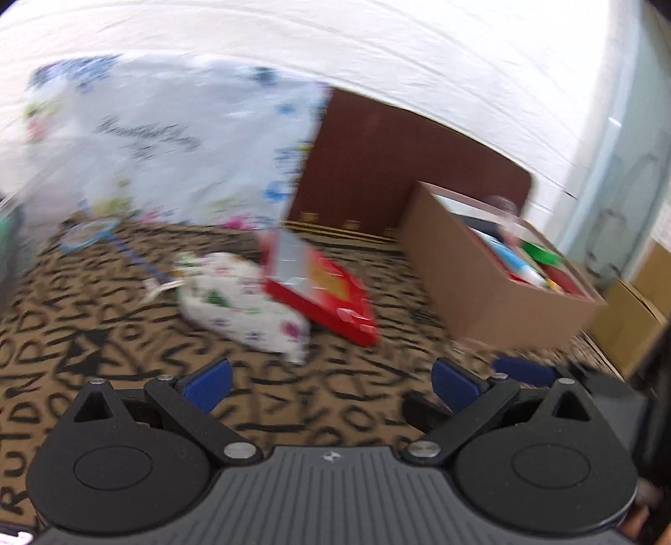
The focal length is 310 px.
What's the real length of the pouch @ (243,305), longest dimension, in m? 0.129 m
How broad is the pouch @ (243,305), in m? 0.073 m
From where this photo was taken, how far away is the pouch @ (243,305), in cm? 26.0 cm
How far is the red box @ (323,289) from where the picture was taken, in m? 0.311 m
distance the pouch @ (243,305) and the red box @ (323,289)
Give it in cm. 8.6 cm
